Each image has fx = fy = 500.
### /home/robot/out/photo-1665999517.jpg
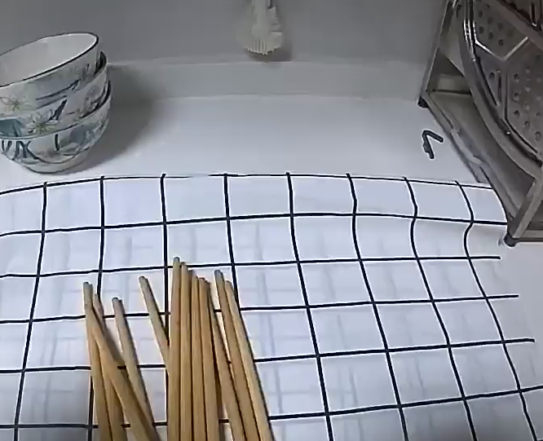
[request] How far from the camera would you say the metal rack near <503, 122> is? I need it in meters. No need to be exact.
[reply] 0.42m
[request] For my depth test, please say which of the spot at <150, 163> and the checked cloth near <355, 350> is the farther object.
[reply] the spot at <150, 163>
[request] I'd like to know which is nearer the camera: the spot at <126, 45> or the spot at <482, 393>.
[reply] the spot at <482, 393>
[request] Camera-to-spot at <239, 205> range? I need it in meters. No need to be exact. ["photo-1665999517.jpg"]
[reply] 0.38m
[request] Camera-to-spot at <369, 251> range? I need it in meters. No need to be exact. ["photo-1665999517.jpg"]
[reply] 0.38m
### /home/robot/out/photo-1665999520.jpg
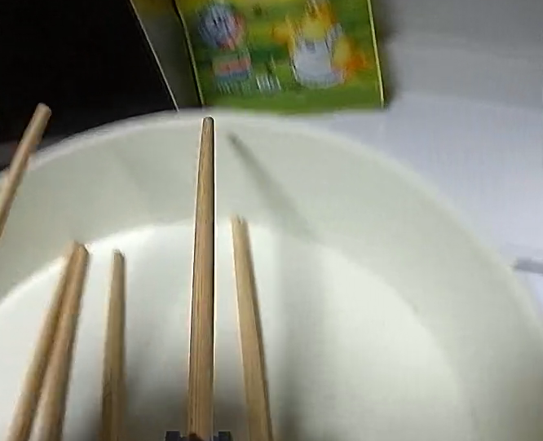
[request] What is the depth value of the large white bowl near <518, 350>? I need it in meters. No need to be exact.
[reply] 0.13m
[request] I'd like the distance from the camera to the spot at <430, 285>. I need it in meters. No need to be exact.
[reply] 0.18m
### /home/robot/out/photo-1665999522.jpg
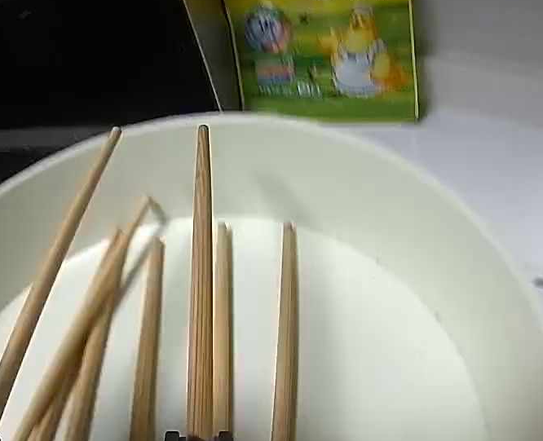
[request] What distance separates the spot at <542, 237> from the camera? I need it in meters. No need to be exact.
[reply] 0.26m
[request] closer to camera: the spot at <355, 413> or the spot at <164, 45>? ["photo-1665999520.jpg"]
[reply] the spot at <355, 413>
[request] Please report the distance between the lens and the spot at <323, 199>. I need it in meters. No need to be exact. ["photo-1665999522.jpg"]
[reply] 0.23m
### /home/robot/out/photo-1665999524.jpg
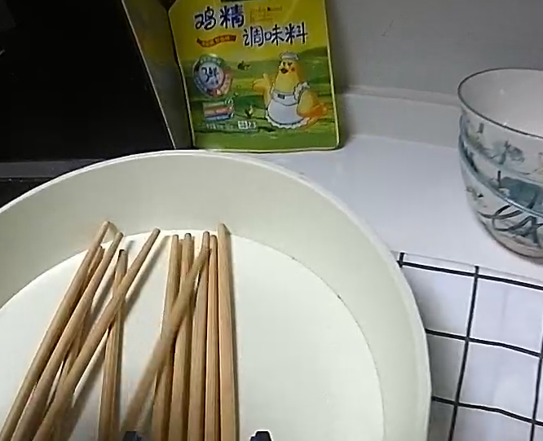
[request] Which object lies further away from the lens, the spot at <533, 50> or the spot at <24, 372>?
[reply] the spot at <533, 50>
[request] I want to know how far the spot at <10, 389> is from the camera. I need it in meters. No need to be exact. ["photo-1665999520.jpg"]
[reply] 0.20m
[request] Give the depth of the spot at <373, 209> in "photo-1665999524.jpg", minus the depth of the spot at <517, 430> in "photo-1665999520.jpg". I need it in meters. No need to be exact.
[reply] 0.24m
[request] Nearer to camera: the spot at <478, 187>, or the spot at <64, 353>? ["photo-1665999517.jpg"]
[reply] the spot at <64, 353>
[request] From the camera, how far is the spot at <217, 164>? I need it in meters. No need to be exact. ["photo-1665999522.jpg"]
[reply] 0.25m
